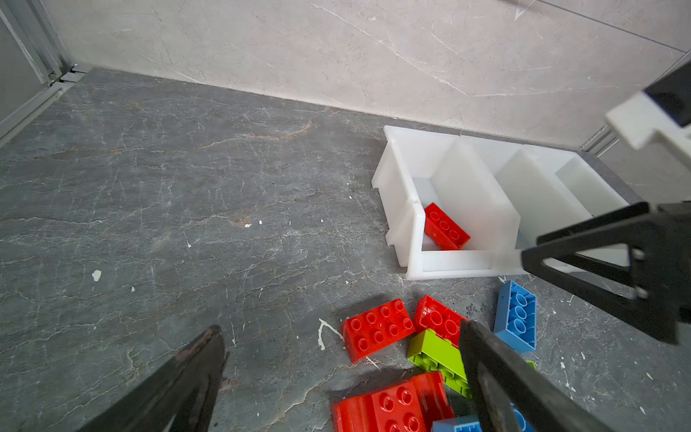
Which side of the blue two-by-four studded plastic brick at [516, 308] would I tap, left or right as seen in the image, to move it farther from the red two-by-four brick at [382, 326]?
left
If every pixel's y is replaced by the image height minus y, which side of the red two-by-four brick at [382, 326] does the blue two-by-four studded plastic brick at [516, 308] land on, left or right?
right
